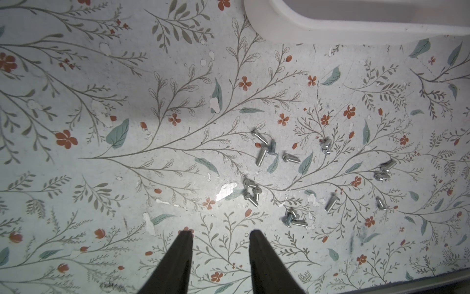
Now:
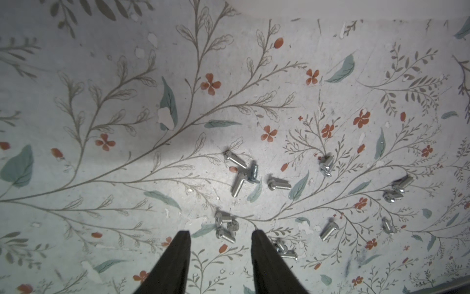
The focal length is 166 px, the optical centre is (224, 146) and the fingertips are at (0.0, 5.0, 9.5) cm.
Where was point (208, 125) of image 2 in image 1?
[242, 111]
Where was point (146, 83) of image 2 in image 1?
[205, 81]
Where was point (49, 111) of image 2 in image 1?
[144, 97]
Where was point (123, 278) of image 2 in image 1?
[170, 232]
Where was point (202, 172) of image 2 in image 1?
[236, 146]
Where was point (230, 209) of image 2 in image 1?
[254, 177]
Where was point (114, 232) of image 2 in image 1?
[170, 190]
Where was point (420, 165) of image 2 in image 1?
[400, 152]
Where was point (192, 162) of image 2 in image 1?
[230, 137]
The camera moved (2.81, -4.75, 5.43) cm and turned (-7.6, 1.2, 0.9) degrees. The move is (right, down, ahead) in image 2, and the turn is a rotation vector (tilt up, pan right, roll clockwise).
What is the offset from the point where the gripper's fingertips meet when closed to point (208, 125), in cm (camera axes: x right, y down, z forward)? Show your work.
Same point in image 1: (242, 111)
Lens distortion: small
With the camera's turn undone = (242, 111) rotated by (7.6, -1.2, -0.9) degrees = (238, 87)
Shift in y = 87 - 125 = -38 px
Pixels from centre = 87 - 146 = -59 px
Depth = (focal length * move down - pixels from centre * move ahead) / shift = (166 * (-4.75) - (-59) * 5.43) / (-38) = (-788.5 - (-320.37)) / (-38) = -468.13 / (-38) = 12.3 cm
Right of the camera ≈ -1.2 cm
Down from the camera ≈ -1.4 cm
From the fingertips = (right, down, depth) - fingertips = (-1.2, -1.4, 12.3) - (0.0, 5.0, 9.5) = (-1.2, -6.4, 2.8) cm
Between the fingers? no
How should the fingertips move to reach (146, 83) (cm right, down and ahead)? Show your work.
Same point in image 1: (205, 81)
Lens distortion: small
With the camera's turn undone = (205, 81) rotated by (7.6, -1.2, -0.9) degrees = (199, 54)
Shift in x = 199 - 146 = 53 px
Pixels from centre = 199 - 224 = -25 px
Depth = (focal length * move right - pixels from centre * move ahead) / shift = (166 * 2.81 - (-25) * 5.43) / 53 = (466.46 - (-135.75)) / 53 = 602.21 / 53 = 11.4 cm
Right of the camera ≈ -5.3 cm
Down from the camera ≈ -4.0 cm
From the fingertips = (right, down, depth) - fingertips = (-5.3, -4.0, 11.4) - (0.0, 5.0, 9.5) = (-5.3, -9.0, 1.9) cm
Between the fingers? no
